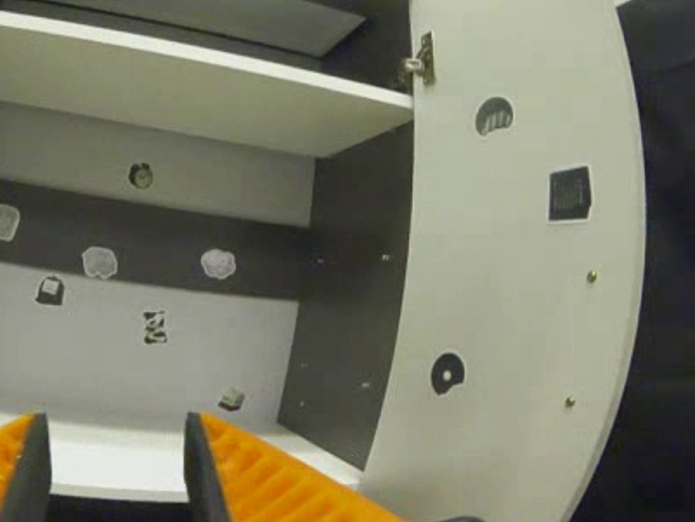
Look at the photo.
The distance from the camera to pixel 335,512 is 10.2 cm.
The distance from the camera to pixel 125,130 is 46.7 cm.
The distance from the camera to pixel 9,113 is 40.8 cm.
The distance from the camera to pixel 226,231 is 52.9 cm.
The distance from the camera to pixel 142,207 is 48.4 cm.
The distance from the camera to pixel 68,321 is 45.9 cm.
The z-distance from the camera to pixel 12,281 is 42.9 cm.
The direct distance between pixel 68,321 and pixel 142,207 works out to 14.1 cm.
